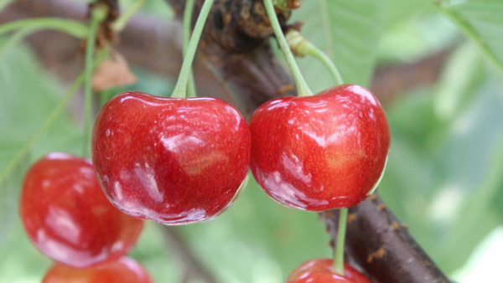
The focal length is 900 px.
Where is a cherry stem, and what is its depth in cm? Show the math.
Pixel: (87, 73)
Endpoints: (84, 155), (97, 6)
Apparent size = √((97 − 84)² + (155 − 6)²) = 150 px
True size ≈ 3.0 cm
Depth = focal length × true size ÷ apparent size = 900 × 3.0 ÷ 150 = 18.0 cm
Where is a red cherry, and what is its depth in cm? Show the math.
Pixel: (171, 156)
Endpoints: (92, 146), (246, 166)
Apparent size = √((246 − 92)² + (166 − 146)²) = 155 px
True size ≈ 2.3 cm
Depth = focal length × true size ÷ apparent size = 900 × 2.3 ÷ 155 = 13.4 cm
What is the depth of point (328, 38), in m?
0.195
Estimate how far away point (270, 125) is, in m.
0.141
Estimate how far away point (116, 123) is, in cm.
13.6
